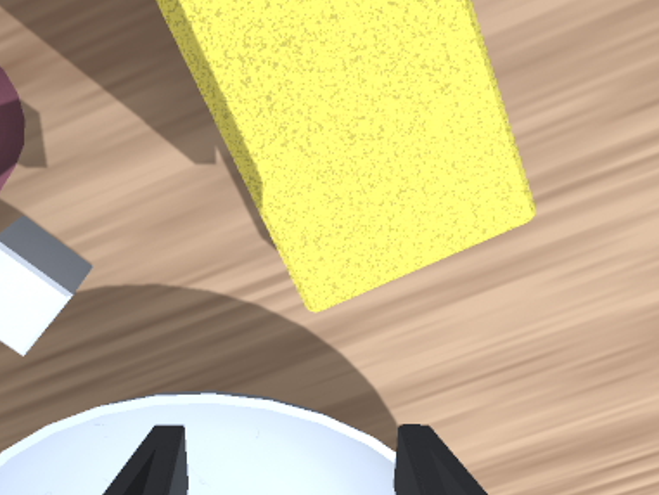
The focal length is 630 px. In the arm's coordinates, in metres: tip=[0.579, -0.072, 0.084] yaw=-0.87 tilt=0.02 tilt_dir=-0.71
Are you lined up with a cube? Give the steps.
Cube: pixel (19, 284)
Going straight down, the gripper lands at: (276, 266)
Error right in the picture ≈ -0.076 m
Error up in the picture ≈ 0.006 m, after correcting for the viewing angle (in raw pixels, the point is below the landing spot)
Picture right, in the arm's axes = (cos(yaw), sin(yaw)) = (cos(-0.87), sin(-0.87)) = (0.645, -0.764)
Picture up, in the arm's axes = (-sin(yaw), cos(yaw)) = (0.764, 0.645)
Move = error right × picture right + error up × picture up = -0.076 × (0.645, -0.764) + 0.006 × (0.764, 0.645) = (-0.044, 0.062) m
Goal = tip + move = (0.579, -0.072) + (-0.044, 0.062) = (0.535, -0.010) m
Distance to move = √((-0.044)² + 0.062²) = 0.076 m
Lined up (within 0.02 m)? 0.076 ≥ 0.02, so no
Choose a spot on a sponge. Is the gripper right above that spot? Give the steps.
Sponge: pixel (341, 73)
Going straight down, the gripper lands at: (276, 266)
Error right in the picture ≈ 0.016 m
Error up in the picture ≈ 0.064 m
Picture right, in the arm's axes = (cos(yaw), sin(yaw)) = (cos(-0.87), sin(-0.87)) = (0.645, -0.764)
Picture up, in the arm's axes = (-sin(yaw), cos(yaw)) = (0.764, 0.645)
Move = error right × picture right + error up × picture up = 0.016 × (0.645, -0.764) + 0.064 × (0.764, 0.645) = (0.059, 0.029) m
Goal = tip + move = (0.579, -0.072) + (0.059, 0.029) = (0.638, -0.043) m
Distance to move = √(0.059² + 0.029²) = 0.066 m
Lined up (within 0.02 m)? 0.066 ≥ 0.02, so no
